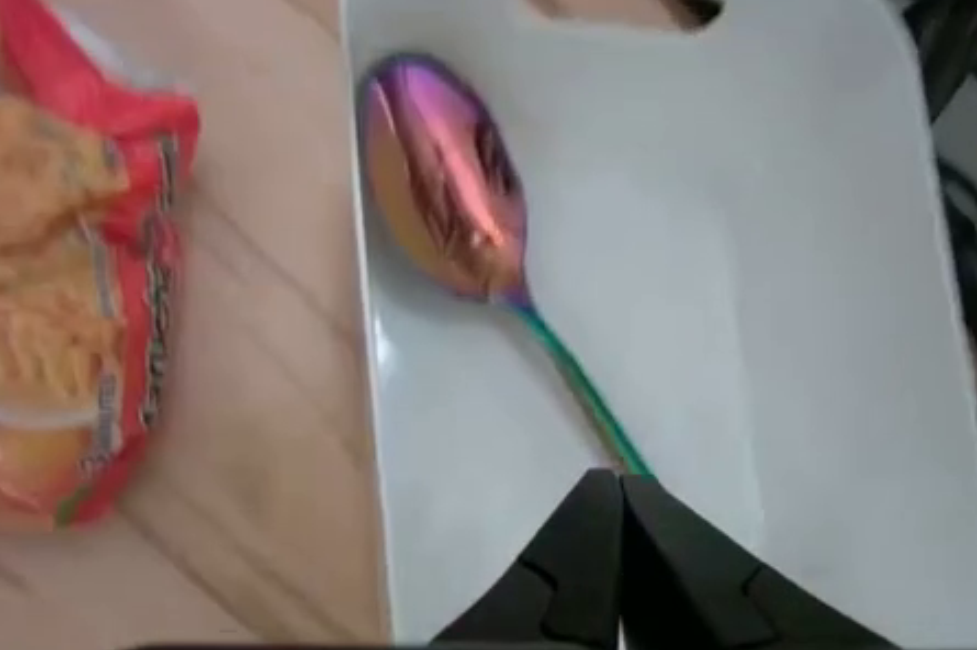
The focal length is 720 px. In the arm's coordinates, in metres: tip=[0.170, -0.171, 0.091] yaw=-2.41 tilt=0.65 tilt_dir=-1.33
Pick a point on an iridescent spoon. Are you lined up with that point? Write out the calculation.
Iridescent spoon: pixel (444, 170)
Where the gripper would land if lowered straight down: (469, 513)
Error right in the picture ~ -0.017 m
Error up in the picture ~ 0.085 m
Picture right, in the arm's axes = (cos(yaw), sin(yaw)) = (cos(-2.41), sin(-2.41)) = (-0.744, -0.668)
Picture up, in the arm's axes = (-sin(yaw), cos(yaw)) = (0.668, -0.744)
Move = error right * picture right + error up * picture up = -0.017 * (-0.744, -0.668) + 0.085 * (0.668, -0.744) = (0.069, -0.052) m
Goal = tip + move = (0.170, -0.171) + (0.069, -0.052) = (0.239, -0.223) m
Distance to move = sqrt(0.069**2 + (-0.052)**2) = 0.086 m
Lined up (within 0.02 m)? 0.086 >= 0.02, so no
